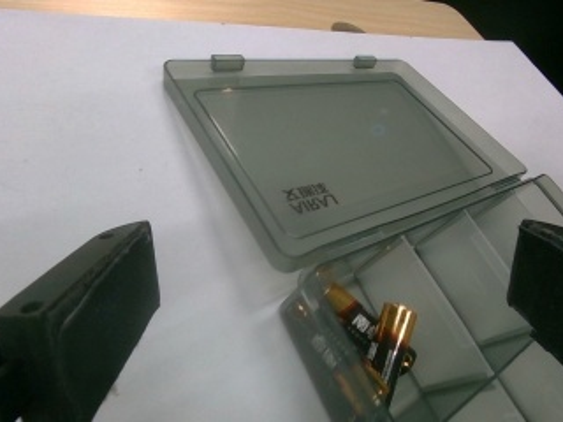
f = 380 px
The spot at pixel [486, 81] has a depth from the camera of 376 mm.
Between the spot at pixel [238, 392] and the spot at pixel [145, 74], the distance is 168 mm.
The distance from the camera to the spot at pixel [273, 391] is 150 mm.
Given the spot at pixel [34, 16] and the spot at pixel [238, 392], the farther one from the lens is the spot at pixel [34, 16].
